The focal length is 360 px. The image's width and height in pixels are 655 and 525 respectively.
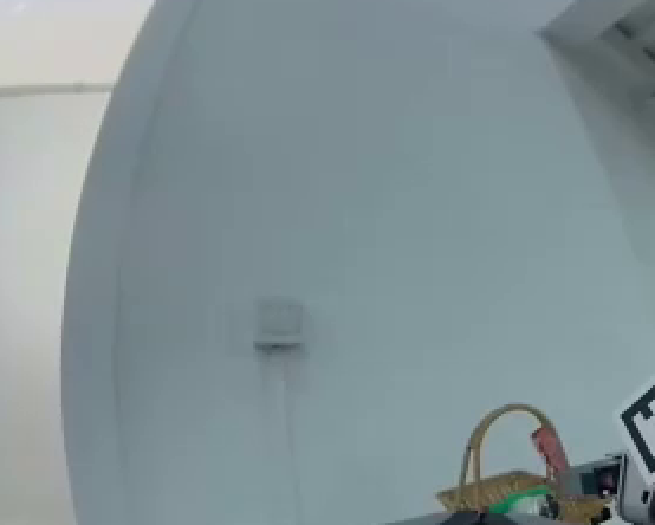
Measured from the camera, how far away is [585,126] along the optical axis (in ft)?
3.55

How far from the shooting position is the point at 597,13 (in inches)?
39.45

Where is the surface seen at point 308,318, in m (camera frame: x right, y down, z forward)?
(-0.037, 0.101, 0.687)

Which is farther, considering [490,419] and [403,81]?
[403,81]

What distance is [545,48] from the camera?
3.761 ft

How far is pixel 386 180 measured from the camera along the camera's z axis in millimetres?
806

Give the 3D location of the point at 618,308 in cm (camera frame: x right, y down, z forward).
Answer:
(91.1, 11.6, 87.9)

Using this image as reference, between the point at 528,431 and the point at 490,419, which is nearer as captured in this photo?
the point at 490,419

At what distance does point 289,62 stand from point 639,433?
939 mm

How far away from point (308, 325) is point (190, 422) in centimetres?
26.5

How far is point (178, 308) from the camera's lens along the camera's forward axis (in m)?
0.65

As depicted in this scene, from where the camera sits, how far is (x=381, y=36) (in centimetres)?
93.2

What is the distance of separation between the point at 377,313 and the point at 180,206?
41.7cm

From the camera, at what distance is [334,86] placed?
848mm

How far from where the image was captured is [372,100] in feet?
2.82

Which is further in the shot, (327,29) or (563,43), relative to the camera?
(563,43)

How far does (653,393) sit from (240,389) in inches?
24.12
